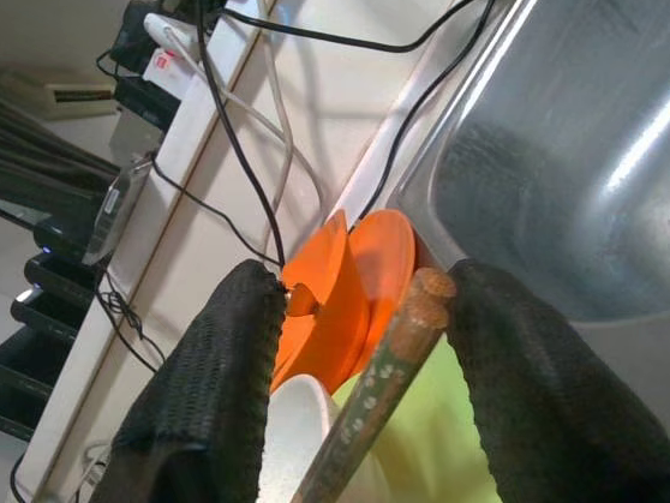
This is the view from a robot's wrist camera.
Operator: How much farther from the camera is the spot at pixel column 76, row 249 than the chopstick @ column 374, row 399?
Robot: around 51.9cm
Operator: Which lies at the greater depth: the spot at pixel column 328, row 451 or the spot at pixel column 536, row 195?
Robot: the spot at pixel column 536, row 195
Operator: Is the spot at pixel column 531, row 346 set back farther from the camera than the spot at pixel column 237, row 79? Return a boolean.
Robot: false
Operator: Check whether the distance from the camera to the spot at pixel column 281, row 57 exceeds 20cm. Return a boolean.
Robot: true
